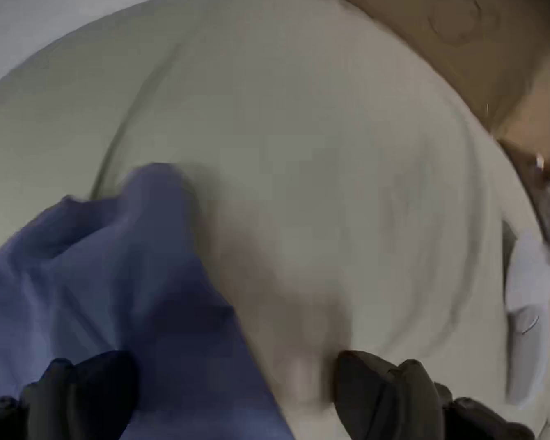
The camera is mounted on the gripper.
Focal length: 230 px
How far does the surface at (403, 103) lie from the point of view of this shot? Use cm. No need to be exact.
17 centimeters
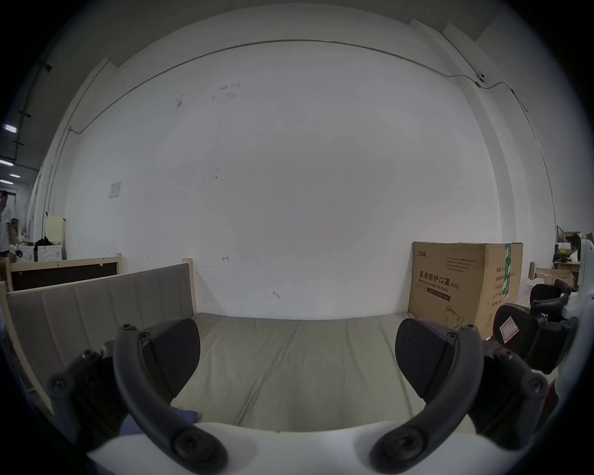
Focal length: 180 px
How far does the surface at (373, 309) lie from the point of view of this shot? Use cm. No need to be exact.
105 centimeters
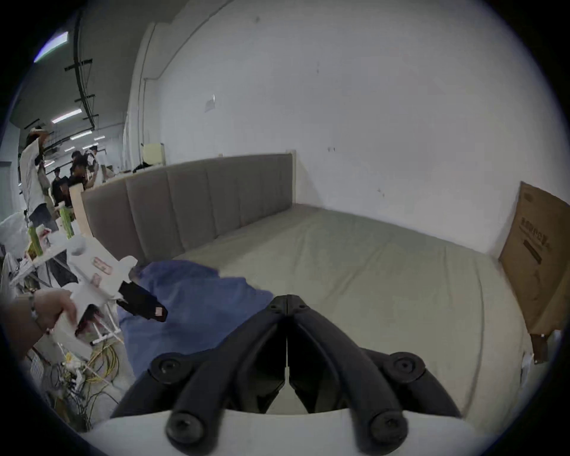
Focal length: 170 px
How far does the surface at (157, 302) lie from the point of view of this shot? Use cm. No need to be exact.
26 centimeters
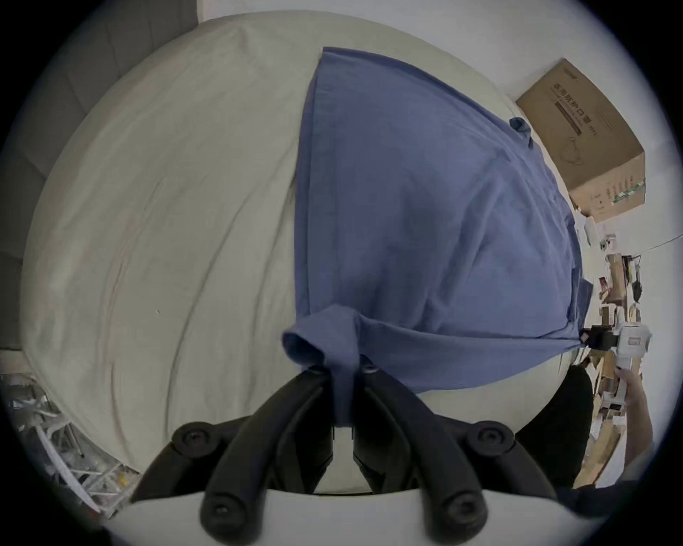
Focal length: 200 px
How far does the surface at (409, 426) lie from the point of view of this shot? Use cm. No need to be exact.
5 centimeters
